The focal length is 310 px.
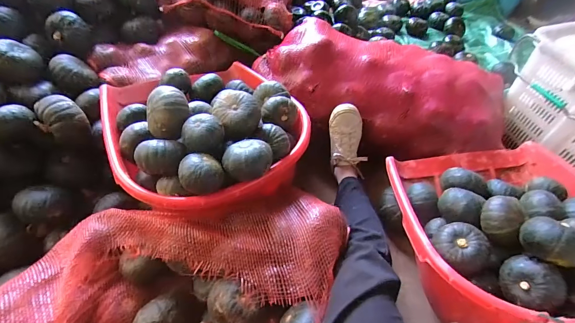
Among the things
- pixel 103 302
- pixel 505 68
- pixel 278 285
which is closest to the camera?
pixel 278 285

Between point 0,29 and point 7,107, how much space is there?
243mm

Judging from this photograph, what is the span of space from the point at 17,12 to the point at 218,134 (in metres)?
0.636

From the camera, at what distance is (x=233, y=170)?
1.924 ft

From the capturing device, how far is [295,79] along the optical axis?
85.7cm

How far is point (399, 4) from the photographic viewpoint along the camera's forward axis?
145.6 centimetres

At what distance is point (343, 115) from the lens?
31.33 inches

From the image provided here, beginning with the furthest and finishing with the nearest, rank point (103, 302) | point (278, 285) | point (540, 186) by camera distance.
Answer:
1. point (540, 186)
2. point (103, 302)
3. point (278, 285)

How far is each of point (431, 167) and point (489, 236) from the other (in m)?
0.243

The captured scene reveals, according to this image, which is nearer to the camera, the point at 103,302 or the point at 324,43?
the point at 103,302

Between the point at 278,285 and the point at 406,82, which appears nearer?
the point at 278,285

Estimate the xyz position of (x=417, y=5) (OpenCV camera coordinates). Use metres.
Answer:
(0.595, -0.718, 1.445)

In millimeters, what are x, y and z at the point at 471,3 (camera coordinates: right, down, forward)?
(854, -733, 1460)

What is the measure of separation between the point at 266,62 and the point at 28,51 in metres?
0.576

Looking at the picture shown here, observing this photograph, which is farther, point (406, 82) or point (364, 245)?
point (406, 82)

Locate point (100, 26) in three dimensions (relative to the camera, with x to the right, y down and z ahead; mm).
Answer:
(-522, -379, 880)

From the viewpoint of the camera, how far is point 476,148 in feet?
2.657

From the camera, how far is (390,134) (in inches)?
32.33

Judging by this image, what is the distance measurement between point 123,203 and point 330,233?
0.490m

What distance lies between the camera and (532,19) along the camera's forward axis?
1493 mm

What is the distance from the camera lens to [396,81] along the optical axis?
0.806 m

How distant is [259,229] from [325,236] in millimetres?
126

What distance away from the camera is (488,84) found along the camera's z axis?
84.9cm
